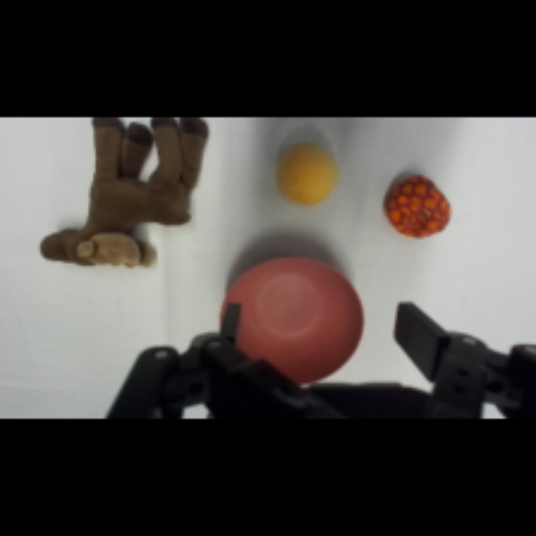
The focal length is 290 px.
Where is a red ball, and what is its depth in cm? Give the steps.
Position in the image: (417, 206)
Edge pixels: (402, 179), (430, 235)
Size in the image = sqrt((430 - 402)^2 + (235 - 179)^2) = 63 px
True size: about 7.2 cm
Distance = focal length * true size / size in the image = 290 * 7.2 / 63 = 33.1 cm
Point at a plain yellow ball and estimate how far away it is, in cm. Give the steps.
Position in the image: (307, 173)
Edge pixels: (276, 174), (336, 174)
Size in the image = 336 - 276 = 60 px
True size: about 6.4 cm
Distance = focal length * true size / size in the image = 290 * 6.4 / 60 = 30.9 cm
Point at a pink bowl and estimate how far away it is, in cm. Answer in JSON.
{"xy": [293, 317], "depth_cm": 41.3}
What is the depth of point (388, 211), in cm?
34.3
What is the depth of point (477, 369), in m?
0.086
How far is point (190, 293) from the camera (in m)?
0.409
